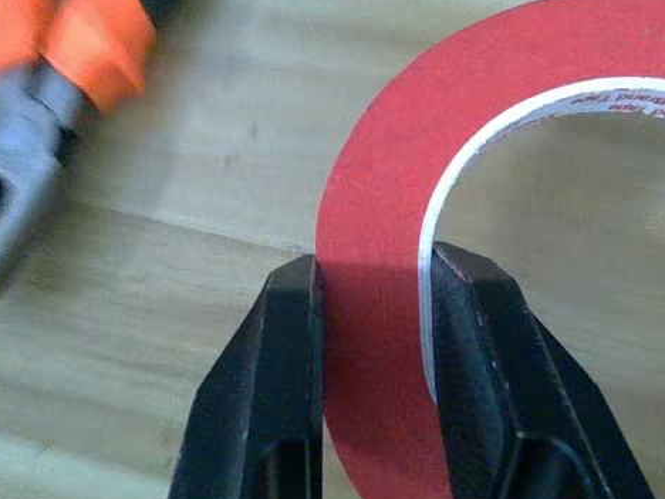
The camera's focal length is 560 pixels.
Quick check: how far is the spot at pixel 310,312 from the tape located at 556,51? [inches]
2.5 inches
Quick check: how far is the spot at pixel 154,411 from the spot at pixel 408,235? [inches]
3.0 inches
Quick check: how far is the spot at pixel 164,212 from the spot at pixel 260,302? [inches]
2.6 inches
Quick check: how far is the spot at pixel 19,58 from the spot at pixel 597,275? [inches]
5.6 inches
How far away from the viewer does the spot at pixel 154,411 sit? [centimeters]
12.9 centimeters
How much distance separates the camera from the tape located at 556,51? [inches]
3.7 inches
